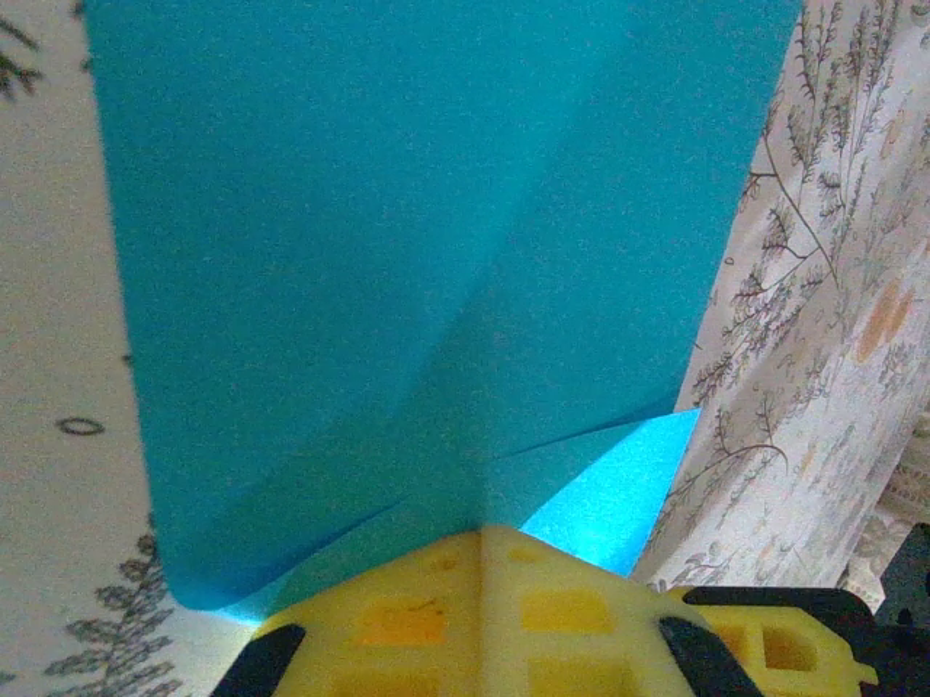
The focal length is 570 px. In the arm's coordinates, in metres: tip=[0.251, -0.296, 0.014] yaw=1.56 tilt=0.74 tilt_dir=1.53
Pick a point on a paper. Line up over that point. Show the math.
Paper: at (407, 249)
Where the gripper would land: (474, 551)
Offset right in the picture ≈ -0.010 m
Offset up in the picture ≈ 0.055 m
Picture right, in the arm's axes = (cos(yaw), sin(yaw)) = (cos(1.56), sin(1.56)) = (0.011, 1.000)
Picture up, in the arm's axes = (-sin(yaw), cos(yaw)) = (-1.000, 0.011)
Move = offset right · picture right + offset up · picture up = -0.010 · (0.011, 1.000) + 0.055 · (-1.000, 0.011) = (-0.055, -0.009) m
New position = tip + move = (0.251, -0.296) + (-0.055, -0.009) = (0.196, -0.305) m
Distance to move = √((-0.055)² + (-0.009)²) = 0.056 m
Already lined up (within 0.02 m)? 0.056 ≥ 0.02, so no
